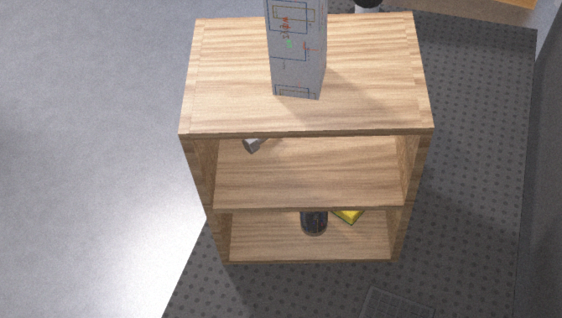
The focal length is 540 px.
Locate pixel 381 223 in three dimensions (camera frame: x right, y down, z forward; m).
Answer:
(0.208, 0.134, 1.123)

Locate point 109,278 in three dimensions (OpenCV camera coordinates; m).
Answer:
(-0.579, 0.405, 1.837)

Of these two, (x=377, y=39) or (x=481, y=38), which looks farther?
(x=481, y=38)

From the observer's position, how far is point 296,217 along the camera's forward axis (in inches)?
44.98

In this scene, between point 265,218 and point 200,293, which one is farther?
point 265,218

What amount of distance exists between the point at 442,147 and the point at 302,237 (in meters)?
0.400

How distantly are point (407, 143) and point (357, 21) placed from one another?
21.2 centimetres

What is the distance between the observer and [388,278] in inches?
42.04

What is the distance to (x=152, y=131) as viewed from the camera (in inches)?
86.80

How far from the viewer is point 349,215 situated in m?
1.101

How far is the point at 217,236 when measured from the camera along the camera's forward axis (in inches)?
39.63

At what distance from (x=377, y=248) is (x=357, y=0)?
658 millimetres

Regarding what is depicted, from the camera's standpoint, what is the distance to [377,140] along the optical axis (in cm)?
99.1

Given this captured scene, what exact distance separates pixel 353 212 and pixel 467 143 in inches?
13.74

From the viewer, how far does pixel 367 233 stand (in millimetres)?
1111

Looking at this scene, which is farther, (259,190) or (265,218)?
(265,218)

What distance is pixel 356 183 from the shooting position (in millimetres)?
939
